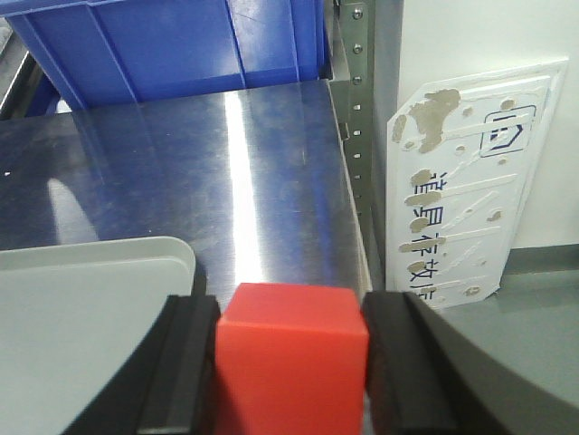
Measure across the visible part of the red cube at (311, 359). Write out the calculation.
Real size ≈ 3.3 cm
Endpoints: (215, 359), (366, 359)
Size in pixels = 366 - 215 = 151 px
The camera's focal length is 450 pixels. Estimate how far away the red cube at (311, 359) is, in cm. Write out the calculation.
Distance = focal length * real size / size in pixels = 450 * 3.3 / 151 = 9.8 cm
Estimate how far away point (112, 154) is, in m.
0.477
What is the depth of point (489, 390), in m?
0.074
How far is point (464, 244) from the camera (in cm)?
102.2
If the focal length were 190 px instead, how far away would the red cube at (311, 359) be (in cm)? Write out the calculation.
Distance = focal length * real size / size in pixels = 190 * 3.3 / 151 = 4.2 cm
